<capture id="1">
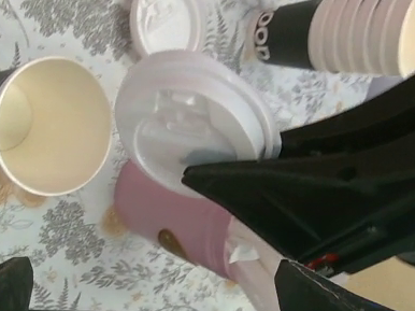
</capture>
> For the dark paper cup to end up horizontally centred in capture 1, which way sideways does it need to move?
right
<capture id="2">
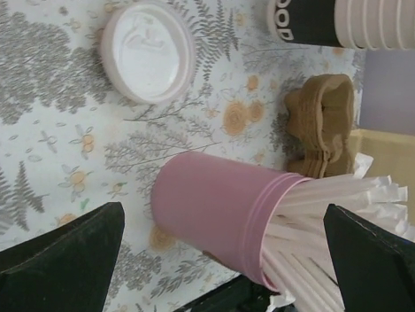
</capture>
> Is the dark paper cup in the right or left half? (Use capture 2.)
right
